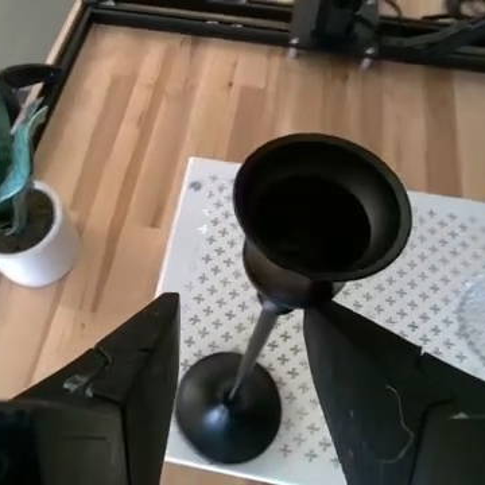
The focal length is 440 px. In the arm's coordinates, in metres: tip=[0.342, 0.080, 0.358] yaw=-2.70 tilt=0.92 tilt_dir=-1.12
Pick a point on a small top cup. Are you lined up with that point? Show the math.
Small top cup: pixel (322, 214)
Spot straight below the gripper: (245, 321)
Offset right in the image ≈ 0.017 m
Offset up in the image ≈ 0.016 m
Image right, in the arm's axes = (cos(yaw), sin(yaw)) = (cos(-2.70), sin(-2.70)) = (-0.904, -0.427)
Image up, in the arm's axes = (-sin(yaw), cos(yaw)) = (0.427, -0.904)
Move = offset right × image right + offset up × image up = 0.017 × (-0.904, -0.427) + 0.016 × (0.427, -0.904) = (-0.009, -0.022) m
Goal = tip + move = (0.342, 0.080) + (-0.009, -0.022) = (0.333, 0.058) m
Length of the move = √((-0.009)² + (-0.022)²) = 0.024 m
Lined up (within 0.02 m)? 0.024 ≥ 0.02, so no
